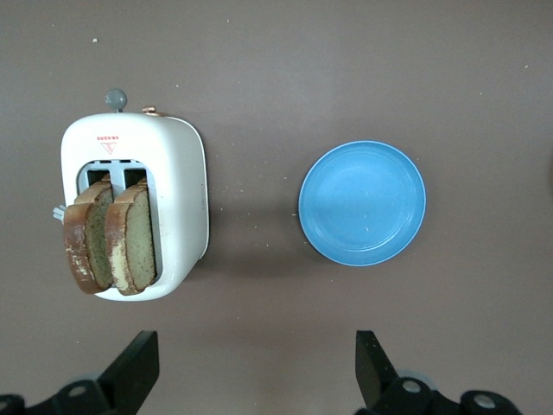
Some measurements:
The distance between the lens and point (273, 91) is fifty-one centimetres.
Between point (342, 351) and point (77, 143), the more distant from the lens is point (342, 351).
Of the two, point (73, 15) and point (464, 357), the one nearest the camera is point (73, 15).
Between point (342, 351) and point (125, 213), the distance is forty-six centimetres.
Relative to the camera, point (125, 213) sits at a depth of thirty-two centimetres.
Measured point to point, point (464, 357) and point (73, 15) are eighty-five centimetres apart.
